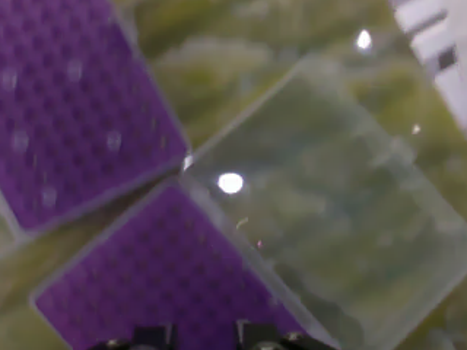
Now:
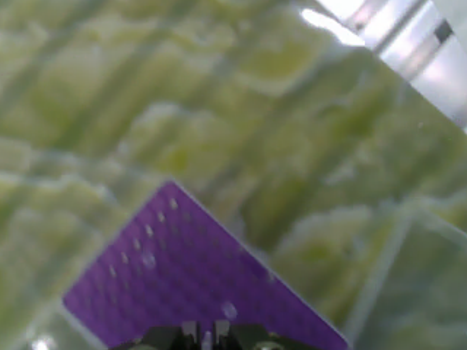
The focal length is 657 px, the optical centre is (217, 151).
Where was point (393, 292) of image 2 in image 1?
[263, 144]
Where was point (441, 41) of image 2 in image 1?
out of view
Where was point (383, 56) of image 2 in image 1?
out of view
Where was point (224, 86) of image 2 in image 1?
out of view
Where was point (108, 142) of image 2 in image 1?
out of view
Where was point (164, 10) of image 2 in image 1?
out of view
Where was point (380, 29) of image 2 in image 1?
out of view
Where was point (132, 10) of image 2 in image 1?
out of view
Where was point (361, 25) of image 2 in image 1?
out of view
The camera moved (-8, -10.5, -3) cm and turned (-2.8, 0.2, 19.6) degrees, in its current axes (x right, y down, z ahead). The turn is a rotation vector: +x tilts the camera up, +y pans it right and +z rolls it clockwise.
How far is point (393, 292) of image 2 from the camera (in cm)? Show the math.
Same point in image 1: (263, 144)
Lens distortion: small
Without the rotation = (263, 144) rotated by (2.8, -0.2, -19.6) degrees = (250, 98)
Shift in y = 98 - 292 = -194 px
Pixels from centre = 98 - 151 = -53 px
Depth = (focal length * move down - pixels from centre * move ahead) / shift = (657 * (-10.5) - (-53) * (-3)) / (-194) = (-6898.5 - 159) / (-194) = -7057.5 / (-194) = 36.4 cm
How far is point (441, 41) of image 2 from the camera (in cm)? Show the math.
Same point in image 1: out of view, so can't triangulate
Depth ~ 36.8 cm
